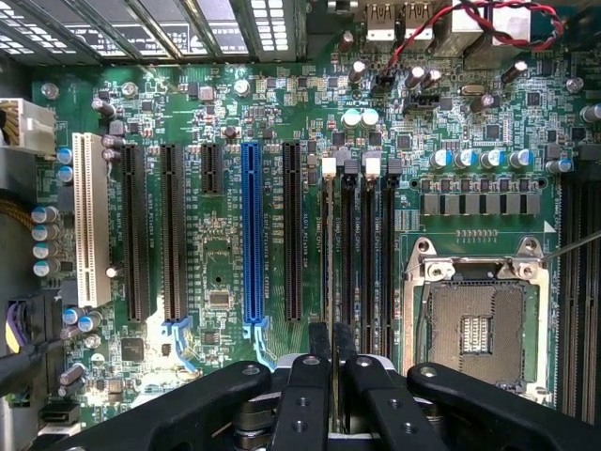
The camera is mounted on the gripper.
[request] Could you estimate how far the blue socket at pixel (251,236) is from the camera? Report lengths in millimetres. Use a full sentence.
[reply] The z-distance from the camera to the blue socket at pixel (251,236) is 186 mm.
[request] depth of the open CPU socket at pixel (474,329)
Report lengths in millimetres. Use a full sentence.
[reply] The open CPU socket at pixel (474,329) appears at a camera distance of 192 mm.
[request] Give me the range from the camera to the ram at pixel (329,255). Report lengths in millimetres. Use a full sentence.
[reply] Looking through the camera, the ram at pixel (329,255) is about 185 mm away.
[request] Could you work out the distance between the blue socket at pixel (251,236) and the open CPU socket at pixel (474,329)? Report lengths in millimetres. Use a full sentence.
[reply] A straight line from the blue socket at pixel (251,236) to the open CPU socket at pixel (474,329) would be 126 mm long.
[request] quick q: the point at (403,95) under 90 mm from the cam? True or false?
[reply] false
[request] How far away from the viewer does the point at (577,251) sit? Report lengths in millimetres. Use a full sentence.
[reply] The estimated depth of the point at (577,251) from the camera is 189 mm.
